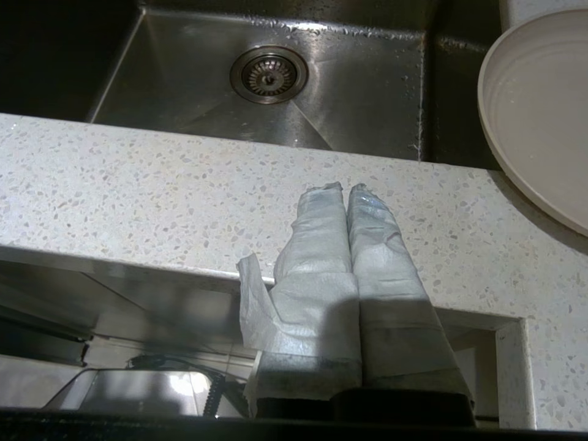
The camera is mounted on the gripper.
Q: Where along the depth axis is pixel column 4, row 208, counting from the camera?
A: Somewhere near 26.3 centimeters.
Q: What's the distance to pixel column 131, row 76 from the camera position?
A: Somewhere near 61.2 centimeters.
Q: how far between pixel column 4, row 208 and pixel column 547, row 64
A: I get 39.5 centimeters.
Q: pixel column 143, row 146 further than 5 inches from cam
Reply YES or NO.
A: YES
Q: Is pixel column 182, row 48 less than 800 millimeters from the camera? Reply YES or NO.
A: YES
